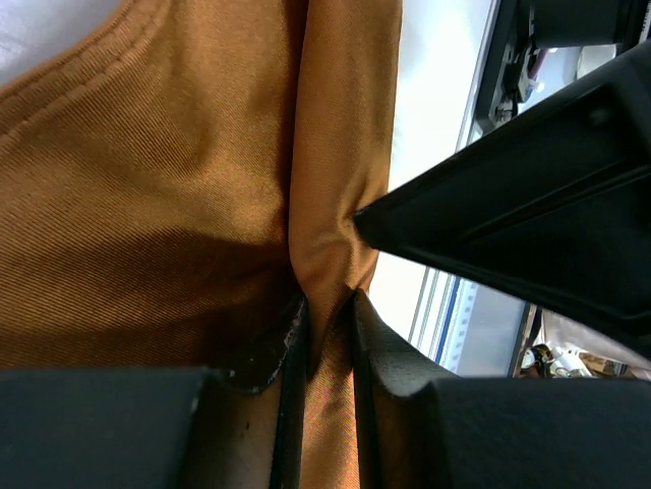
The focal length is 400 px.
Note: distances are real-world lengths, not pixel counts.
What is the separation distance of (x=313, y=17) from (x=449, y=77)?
130mm

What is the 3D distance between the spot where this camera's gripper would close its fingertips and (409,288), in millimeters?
109

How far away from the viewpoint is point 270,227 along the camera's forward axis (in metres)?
0.129

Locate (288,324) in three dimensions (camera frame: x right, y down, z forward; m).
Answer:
(-0.012, 0.021, 0.109)

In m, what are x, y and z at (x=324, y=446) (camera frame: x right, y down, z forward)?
(-0.002, 0.072, 0.142)

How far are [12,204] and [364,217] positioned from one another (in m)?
0.089

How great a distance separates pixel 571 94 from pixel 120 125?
0.102 m

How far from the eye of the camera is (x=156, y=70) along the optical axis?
3.62 inches

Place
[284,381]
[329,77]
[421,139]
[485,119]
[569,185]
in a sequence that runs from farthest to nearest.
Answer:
[485,119]
[421,139]
[329,77]
[569,185]
[284,381]

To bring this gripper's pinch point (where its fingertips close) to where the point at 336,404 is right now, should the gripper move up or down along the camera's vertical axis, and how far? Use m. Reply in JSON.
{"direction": "down", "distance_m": 0.038}

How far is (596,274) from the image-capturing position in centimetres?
10.2

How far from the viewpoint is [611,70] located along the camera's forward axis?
84mm

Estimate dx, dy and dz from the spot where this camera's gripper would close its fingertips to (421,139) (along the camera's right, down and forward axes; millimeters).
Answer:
(50, -76, 65)

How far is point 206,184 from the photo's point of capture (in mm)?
109

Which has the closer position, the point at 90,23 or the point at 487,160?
the point at 90,23

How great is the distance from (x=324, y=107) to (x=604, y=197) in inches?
3.20

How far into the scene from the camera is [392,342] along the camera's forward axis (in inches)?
3.75

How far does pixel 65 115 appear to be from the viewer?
79 mm

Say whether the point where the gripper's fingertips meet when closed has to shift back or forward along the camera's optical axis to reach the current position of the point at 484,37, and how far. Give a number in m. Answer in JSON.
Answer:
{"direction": "forward", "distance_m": 0.110}

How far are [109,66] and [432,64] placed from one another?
0.169 meters

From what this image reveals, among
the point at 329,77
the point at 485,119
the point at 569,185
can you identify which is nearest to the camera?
the point at 569,185

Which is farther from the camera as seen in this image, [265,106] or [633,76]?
[265,106]

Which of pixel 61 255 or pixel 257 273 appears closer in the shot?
pixel 61 255

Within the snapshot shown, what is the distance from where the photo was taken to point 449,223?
11.6 centimetres

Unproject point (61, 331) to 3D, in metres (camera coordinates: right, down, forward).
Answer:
(-0.060, 0.019, 0.087)

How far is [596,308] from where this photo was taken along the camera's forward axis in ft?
0.336

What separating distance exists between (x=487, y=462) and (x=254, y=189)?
0.347ft
